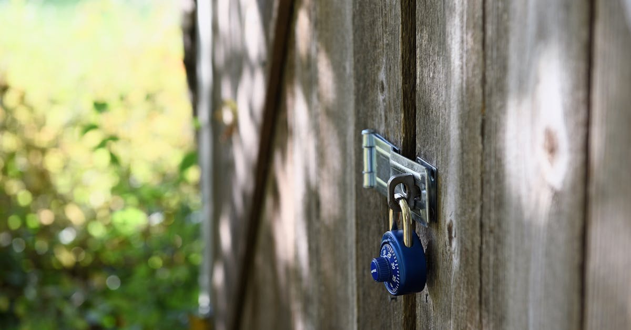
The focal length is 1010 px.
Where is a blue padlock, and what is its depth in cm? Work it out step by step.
Position in the image: (400, 257)
Opposite edges: (399, 295), (400, 198)
Apparent span = sqrt((400 - 399)^2 + (295 - 198)^2) = 97 px
Actual span: about 7.2 cm
Depth = focal length * actual span / apparent span = 1010 * 7.2 / 97 = 75.0 cm
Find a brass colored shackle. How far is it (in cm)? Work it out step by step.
Position in the image: (404, 220)
Opposite edges: (398, 193), (409, 247)
Apparent span = sqrt((409 - 398)^2 + (247 - 193)^2) = 55 px
Actual span: about 4.0 cm
Depth = focal length * actual span / apparent span = 1010 * 4.0 / 55 = 73.5 cm
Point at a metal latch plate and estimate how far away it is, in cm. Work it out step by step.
Position in the image: (394, 165)
Opposite edges: (362, 135), (436, 213)
Apparent span = sqrt((436 - 362)^2 + (213 - 135)^2) = 108 px
Actual span: about 8.5 cm
Depth = focal length * actual span / apparent span = 1010 * 8.5 / 108 = 79.5 cm
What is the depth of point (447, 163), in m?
0.71
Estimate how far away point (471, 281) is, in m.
0.68
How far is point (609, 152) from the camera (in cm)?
54.5
